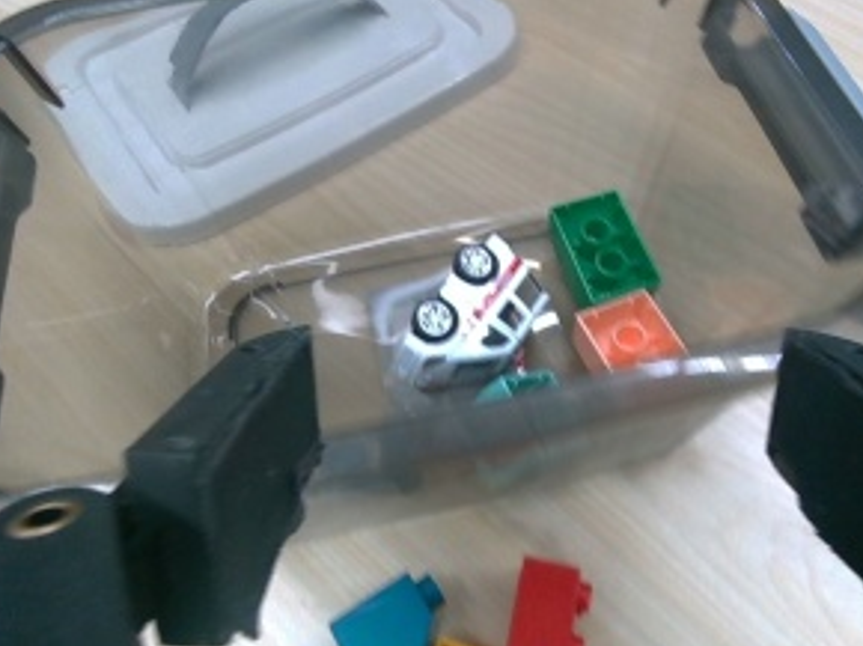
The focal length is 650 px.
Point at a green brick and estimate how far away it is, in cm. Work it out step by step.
Pixel: (605, 245)
Edge pixels: (562, 262), (642, 238)
Size in the image = sqrt((642 - 562)^2 + (262 - 238)^2) = 84 px
True size: about 3.5 cm
Depth = focal length * true size / size in the image = 650 * 3.5 / 84 = 27.1 cm
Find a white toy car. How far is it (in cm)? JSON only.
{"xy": [471, 317], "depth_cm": 23.8}
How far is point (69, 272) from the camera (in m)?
0.302
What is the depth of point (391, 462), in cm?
12.4
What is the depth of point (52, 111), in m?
0.205
